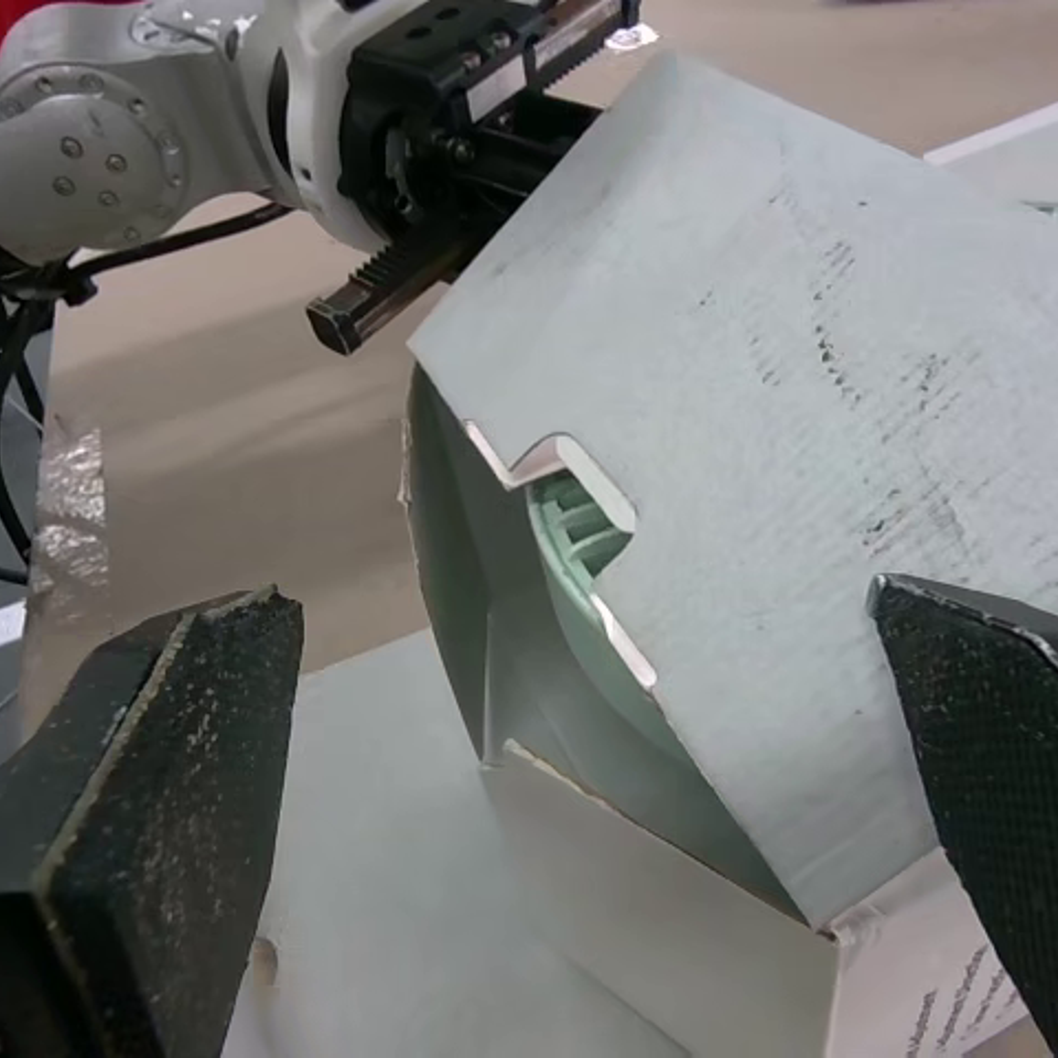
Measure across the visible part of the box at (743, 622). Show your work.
Physical size ≈ 14.6 cm
Edges: (580, 961), (957, 181)
Size in the image = √((957 − 580)² + (961 − 181)²) = 866 px
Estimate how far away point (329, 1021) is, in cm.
17.0
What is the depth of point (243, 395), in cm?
34.5
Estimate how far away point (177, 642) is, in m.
0.072
